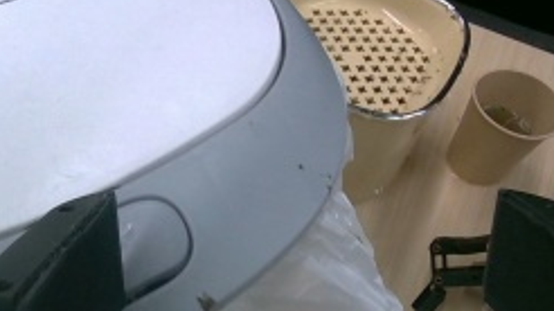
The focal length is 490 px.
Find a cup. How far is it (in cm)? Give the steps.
Position in the image: (514, 113)
Endpoints: (471, 99), (527, 155)
Size in the image = √((527 − 471)² + (155 − 99)²) = 79 px
True size ≈ 6.3 cm
Depth = focal length × true size / size in the image = 490 × 6.3 / 79 = 39.1 cm
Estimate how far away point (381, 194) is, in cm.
42.4
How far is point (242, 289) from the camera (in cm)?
11.8
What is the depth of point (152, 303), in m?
0.109
